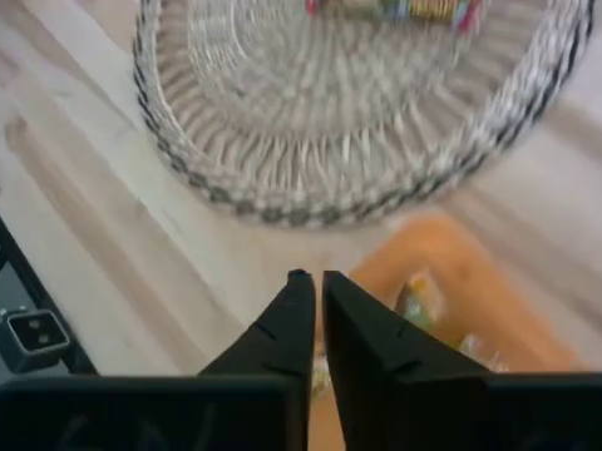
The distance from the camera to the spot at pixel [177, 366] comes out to 33.7 centimetres.
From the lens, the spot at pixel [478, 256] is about 26.7 centimetres away.
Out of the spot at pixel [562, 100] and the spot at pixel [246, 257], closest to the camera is the spot at pixel [562, 100].
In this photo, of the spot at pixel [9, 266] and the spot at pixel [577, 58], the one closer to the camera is the spot at pixel [577, 58].
